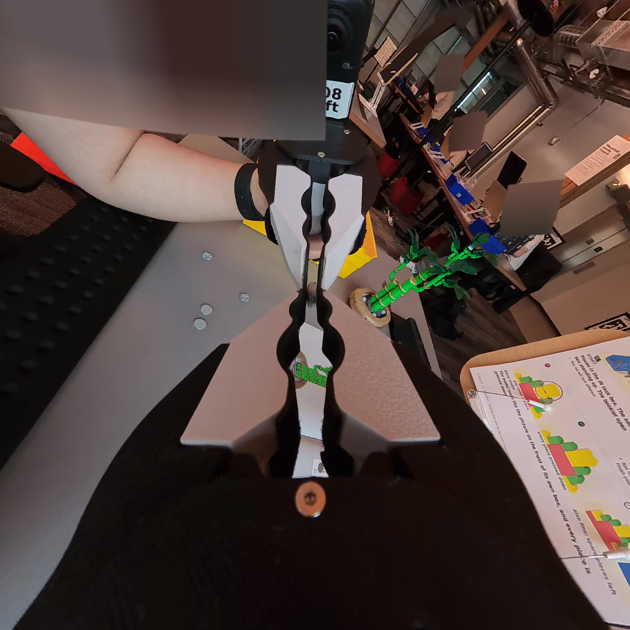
[request] Which of pixel x=438, y=165 or pixel x=363, y=447 is the shorter distance from the camera?
Options: pixel x=438, y=165 | pixel x=363, y=447
[reply] pixel x=363, y=447
[request] Which of pixel x=283, y=578 or pixel x=7, y=210 is the shorter distance from the camera?
Options: pixel x=7, y=210 | pixel x=283, y=578
[reply] pixel x=283, y=578
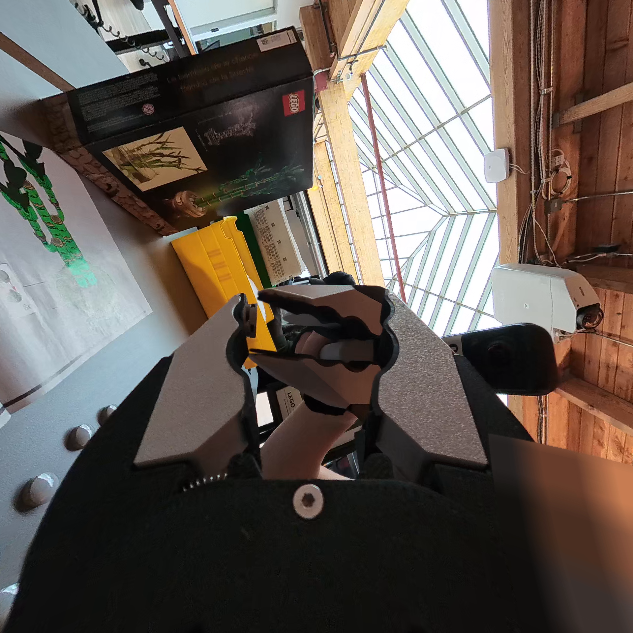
[request] Which of pixel x=297, y=141 or pixel x=180, y=2 is the shorter distance from the camera?
Options: pixel x=180, y=2 | pixel x=297, y=141
[reply] pixel x=297, y=141
[request] Which of pixel x=95, y=327 or pixel x=232, y=338 is the shorter distance from the camera?
Options: pixel x=232, y=338 | pixel x=95, y=327
[reply] pixel x=232, y=338
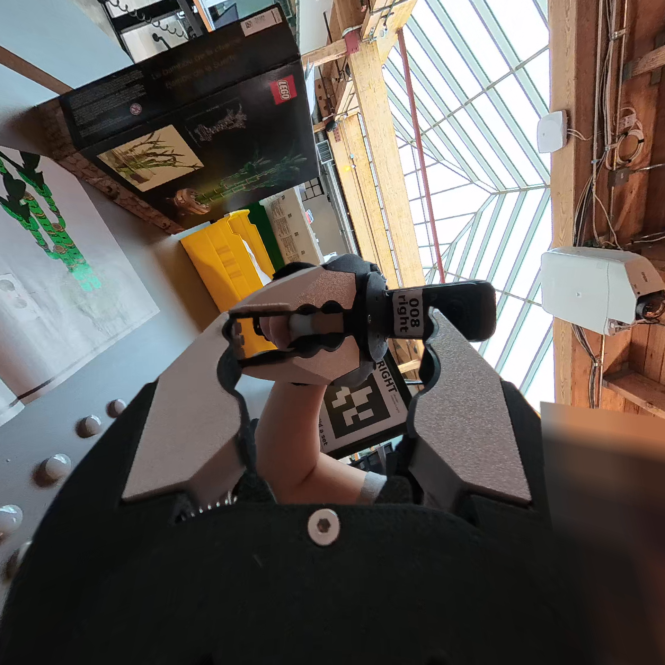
[request] Which of pixel x=464, y=23 or pixel x=135, y=328 is the shorter distance from the camera?
Options: pixel x=464, y=23 | pixel x=135, y=328
[reply] pixel x=135, y=328
[request] Which of pixel x=449, y=426 or pixel x=195, y=238 is the shorter distance from the camera?
Options: pixel x=195, y=238 | pixel x=449, y=426
[reply] pixel x=449, y=426
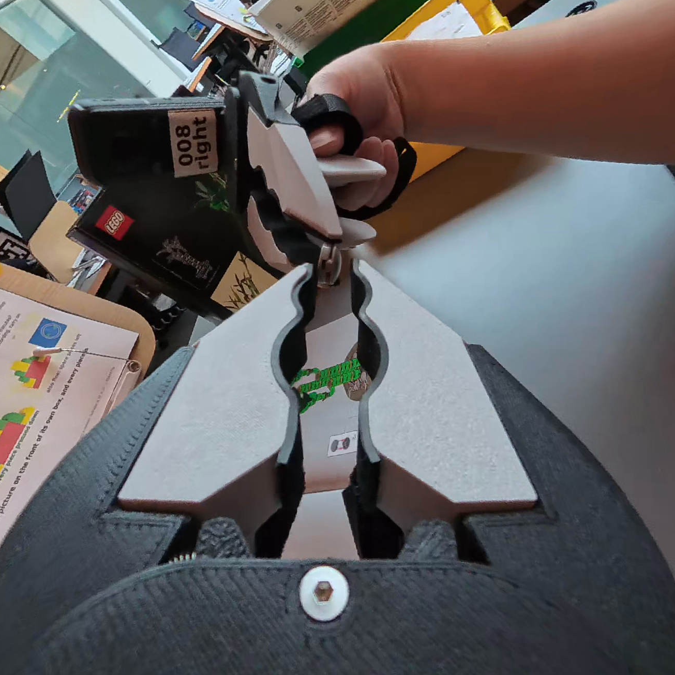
[request] Which of pixel x=222, y=222 or pixel x=533, y=527 is the shorter distance from the camera?
Options: pixel x=533, y=527 | pixel x=222, y=222
[reply] pixel x=533, y=527
[request] Which of pixel x=71, y=655 or pixel x=11, y=129 is the shorter distance from the camera?
Options: pixel x=71, y=655 | pixel x=11, y=129
[reply] pixel x=71, y=655
